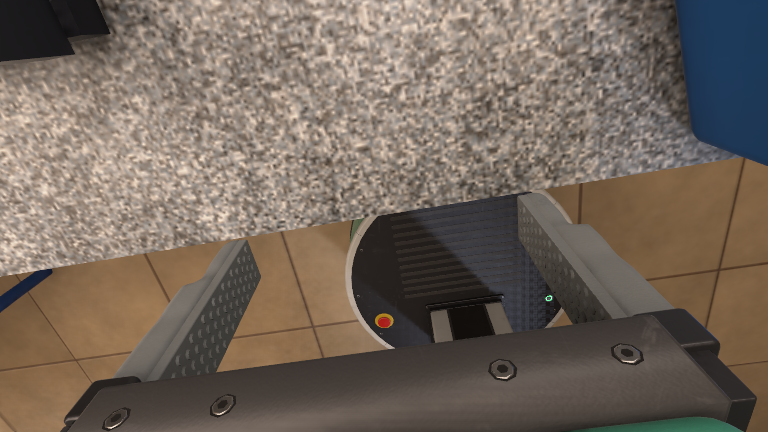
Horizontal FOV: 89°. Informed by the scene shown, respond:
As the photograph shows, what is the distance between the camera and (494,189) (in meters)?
0.332

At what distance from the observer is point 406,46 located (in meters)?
0.284

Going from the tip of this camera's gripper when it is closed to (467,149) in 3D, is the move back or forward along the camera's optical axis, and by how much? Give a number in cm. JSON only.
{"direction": "forward", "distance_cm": 15.3}

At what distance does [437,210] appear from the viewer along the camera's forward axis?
881 millimetres

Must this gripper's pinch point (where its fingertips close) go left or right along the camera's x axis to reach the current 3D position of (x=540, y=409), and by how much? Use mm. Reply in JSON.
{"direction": "right", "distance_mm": 24}

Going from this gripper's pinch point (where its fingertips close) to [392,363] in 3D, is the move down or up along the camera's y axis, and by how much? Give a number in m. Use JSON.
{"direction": "down", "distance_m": 0.018}

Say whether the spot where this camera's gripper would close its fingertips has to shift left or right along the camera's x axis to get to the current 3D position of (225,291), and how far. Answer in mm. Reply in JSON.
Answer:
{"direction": "left", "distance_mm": 56}

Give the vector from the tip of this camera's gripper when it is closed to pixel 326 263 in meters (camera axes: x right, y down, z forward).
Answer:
(-0.184, 0.143, 1.098)

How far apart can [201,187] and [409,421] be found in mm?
318

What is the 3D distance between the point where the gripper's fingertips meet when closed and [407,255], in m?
0.776

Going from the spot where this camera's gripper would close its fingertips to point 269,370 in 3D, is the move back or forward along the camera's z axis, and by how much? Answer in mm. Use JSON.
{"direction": "back", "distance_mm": 87}

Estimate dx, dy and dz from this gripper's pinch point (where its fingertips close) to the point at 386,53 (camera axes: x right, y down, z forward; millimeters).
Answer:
(2, -127, 121)

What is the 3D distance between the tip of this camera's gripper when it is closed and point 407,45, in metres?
0.179

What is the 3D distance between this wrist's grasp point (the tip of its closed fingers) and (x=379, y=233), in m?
0.744

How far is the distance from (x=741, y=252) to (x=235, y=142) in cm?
156.2

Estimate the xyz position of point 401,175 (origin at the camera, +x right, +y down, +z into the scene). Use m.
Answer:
(0.015, -0.034, 0.327)

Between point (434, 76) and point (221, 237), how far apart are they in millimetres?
229

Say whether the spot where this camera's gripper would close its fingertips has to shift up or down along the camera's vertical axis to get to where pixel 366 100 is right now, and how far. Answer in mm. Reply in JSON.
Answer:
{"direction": "up", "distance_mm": 97}

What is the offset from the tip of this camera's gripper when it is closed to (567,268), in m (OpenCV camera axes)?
(0.054, 0.006, -0.050)

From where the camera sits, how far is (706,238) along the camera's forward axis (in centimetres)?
122.0
